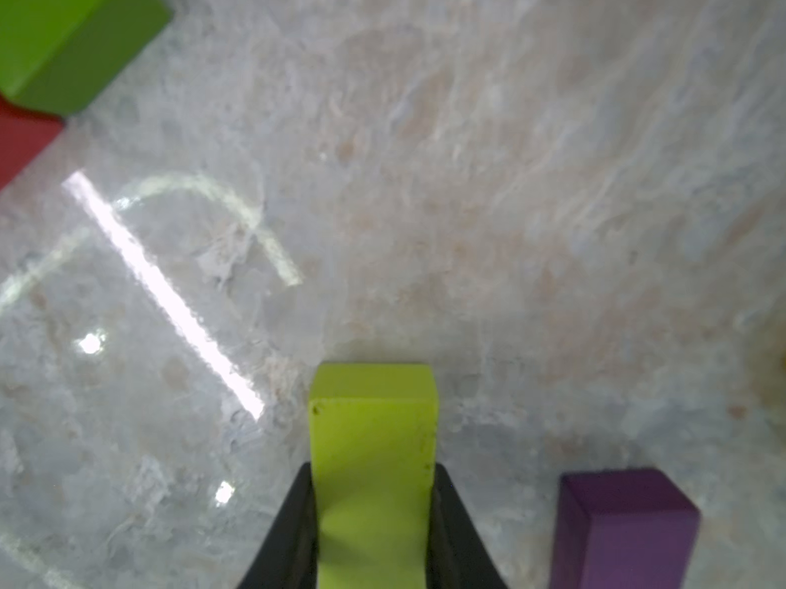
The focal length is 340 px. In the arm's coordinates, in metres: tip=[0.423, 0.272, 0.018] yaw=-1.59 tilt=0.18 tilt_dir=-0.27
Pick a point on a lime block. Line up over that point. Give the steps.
Lime block: pixel (375, 415)
Spot straight below the gripper: (378, 481)
Error right in the image ≈ -0.001 m
Error up in the image ≈ 0.029 m
Image right, in the arm's axes = (cos(yaw), sin(yaw)) = (cos(-1.59), sin(-1.59)) = (-0.019, -1.000)
Image up, in the arm's axes = (-sin(yaw), cos(yaw)) = (1.000, -0.019)
Move = error right × image right + error up × image up = -0.001 × (-0.019, -1.000) + 0.029 × (1.000, -0.019) = (0.029, 0.000) m
Goal = tip + move = (0.423, 0.272) + (0.029, 0.000) = (0.452, 0.272) m
Length of the move = √(0.029² + 0.000²) = 0.029 m
Already lined up (within 0.02 m)? 0.029 ≥ 0.02, so no
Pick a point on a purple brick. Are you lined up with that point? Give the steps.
Purple brick: pixel (623, 529)
Spot straight below the gripper: (378, 481)
Error right in the image ≈ 0.066 m
Error up in the image ≈ -0.007 m
Image right, in the arm's axes = (cos(yaw), sin(yaw)) = (cos(-1.59), sin(-1.59)) = (-0.019, -1.000)
Image up, in the arm's axes = (-sin(yaw), cos(yaw)) = (1.000, -0.019)
Move = error right × image right + error up × image up = 0.066 × (-0.019, -1.000) + (-0.007) × (1.000, -0.019) = (-0.008, -0.066) m
Goal = tip + move = (0.423, 0.272) + (-0.008, -0.066) = (0.415, 0.206) m
Length of the move = √((-0.008)² + (-0.066)²) = 0.066 m
Lined up (within 0.02 m)? 0.066 ≥ 0.02, so no
